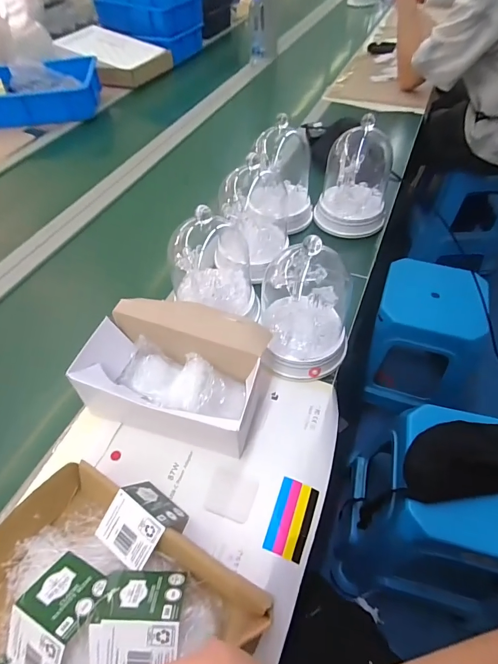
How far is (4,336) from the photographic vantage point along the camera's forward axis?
0.696m

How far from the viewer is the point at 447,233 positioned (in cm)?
158.4

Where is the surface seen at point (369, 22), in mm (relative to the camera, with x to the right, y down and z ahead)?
(686, -1749, 2157)

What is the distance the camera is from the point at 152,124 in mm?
1485

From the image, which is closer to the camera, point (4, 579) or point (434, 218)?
point (4, 579)

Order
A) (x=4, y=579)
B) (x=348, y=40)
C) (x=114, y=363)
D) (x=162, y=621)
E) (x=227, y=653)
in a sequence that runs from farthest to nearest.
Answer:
(x=348, y=40), (x=114, y=363), (x=4, y=579), (x=162, y=621), (x=227, y=653)

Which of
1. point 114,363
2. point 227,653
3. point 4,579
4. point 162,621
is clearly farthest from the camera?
point 114,363

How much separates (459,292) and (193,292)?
0.808 metres

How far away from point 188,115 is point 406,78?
717 millimetres

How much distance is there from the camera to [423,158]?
156.8 cm

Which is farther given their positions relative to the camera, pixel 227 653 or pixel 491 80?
pixel 491 80

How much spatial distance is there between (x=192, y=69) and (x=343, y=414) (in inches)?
63.33

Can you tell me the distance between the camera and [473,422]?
0.753 metres

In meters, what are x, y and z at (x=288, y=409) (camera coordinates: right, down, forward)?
(0.058, 0.116, 0.537)

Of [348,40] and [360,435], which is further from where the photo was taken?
[348,40]

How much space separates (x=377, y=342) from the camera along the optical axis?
1.093 m

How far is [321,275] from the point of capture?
1.782 feet

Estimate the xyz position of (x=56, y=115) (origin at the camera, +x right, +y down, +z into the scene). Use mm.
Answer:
(-606, -677, 1190)

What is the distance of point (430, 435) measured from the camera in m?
0.747

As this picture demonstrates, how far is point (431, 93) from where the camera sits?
1.211 meters

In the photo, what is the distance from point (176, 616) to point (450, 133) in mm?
1701

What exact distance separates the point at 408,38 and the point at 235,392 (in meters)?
1.282

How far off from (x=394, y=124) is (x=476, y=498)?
3.696ft
